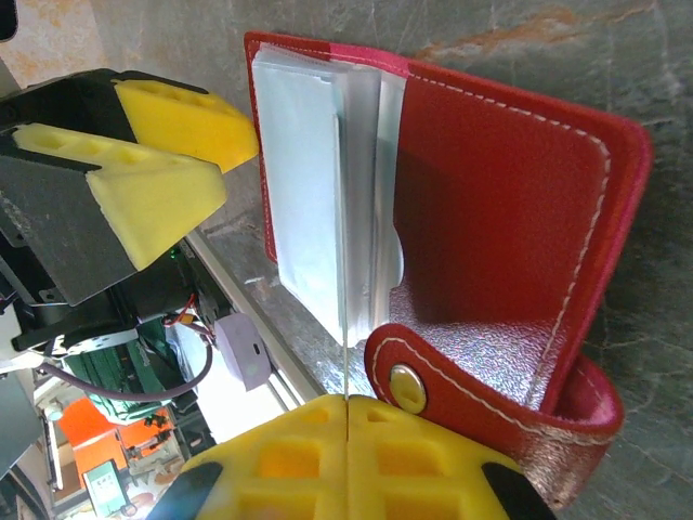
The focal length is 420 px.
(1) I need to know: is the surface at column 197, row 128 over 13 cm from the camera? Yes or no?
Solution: yes
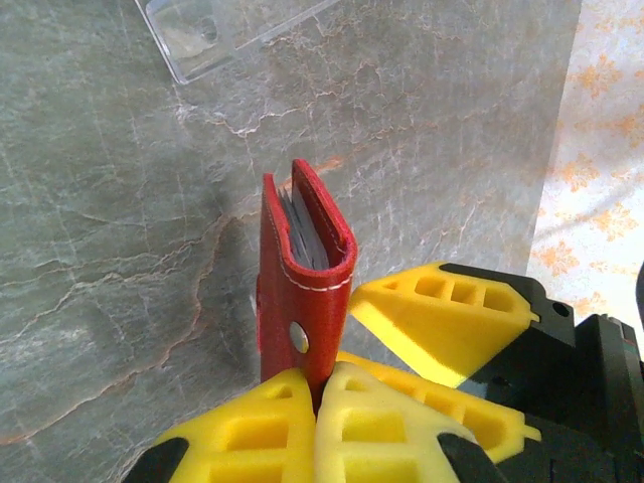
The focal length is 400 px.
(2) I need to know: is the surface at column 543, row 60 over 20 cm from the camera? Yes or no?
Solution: yes
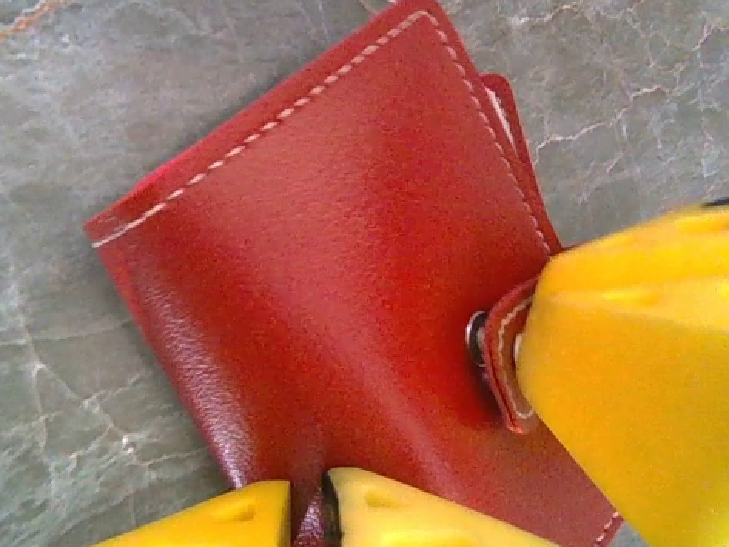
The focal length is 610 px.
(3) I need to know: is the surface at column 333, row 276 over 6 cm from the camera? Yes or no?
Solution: yes
